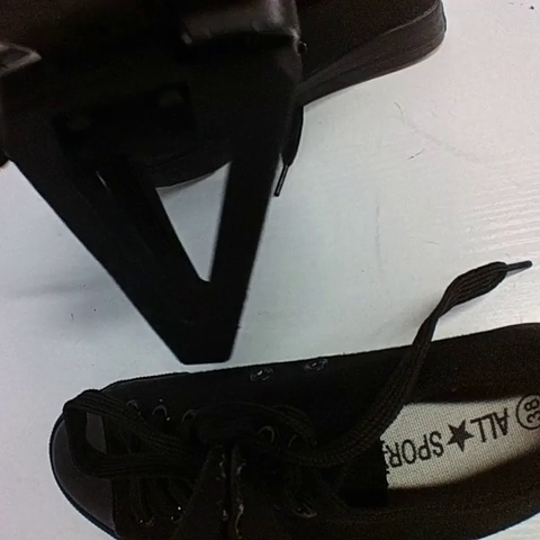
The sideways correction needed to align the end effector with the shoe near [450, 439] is 0.07 m right.
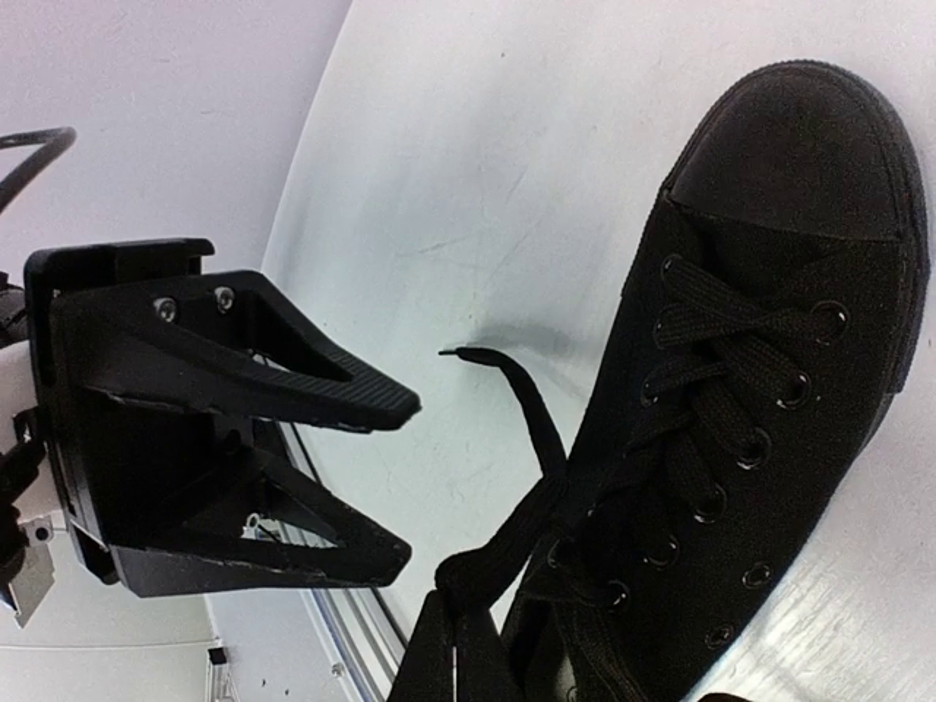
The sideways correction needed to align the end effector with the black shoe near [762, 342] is 0.07 m right.
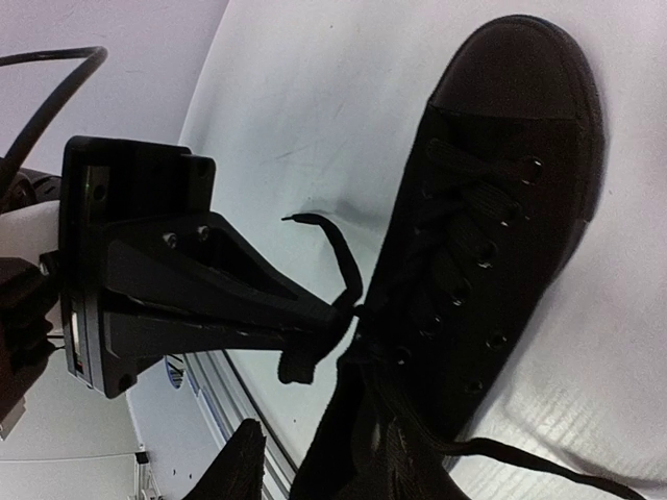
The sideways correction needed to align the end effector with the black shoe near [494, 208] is 0.06 m right.
